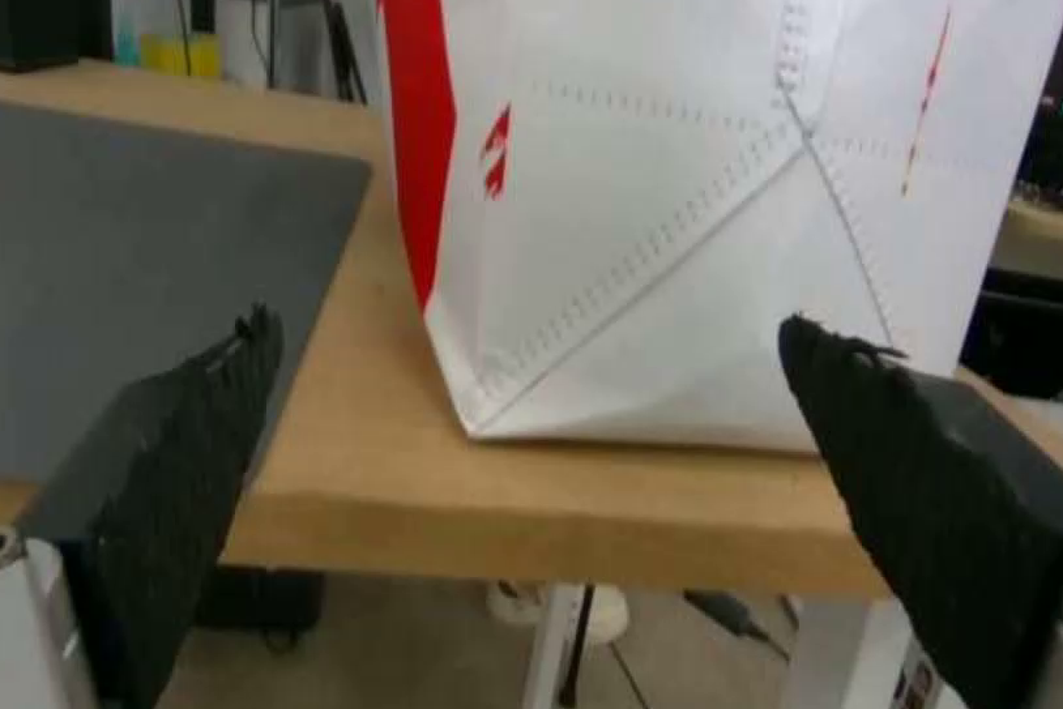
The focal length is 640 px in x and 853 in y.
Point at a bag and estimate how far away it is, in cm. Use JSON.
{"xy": [670, 195], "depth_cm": 20.8}
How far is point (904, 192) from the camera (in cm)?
21.7
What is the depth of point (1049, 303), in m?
1.32
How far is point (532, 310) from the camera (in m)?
0.21
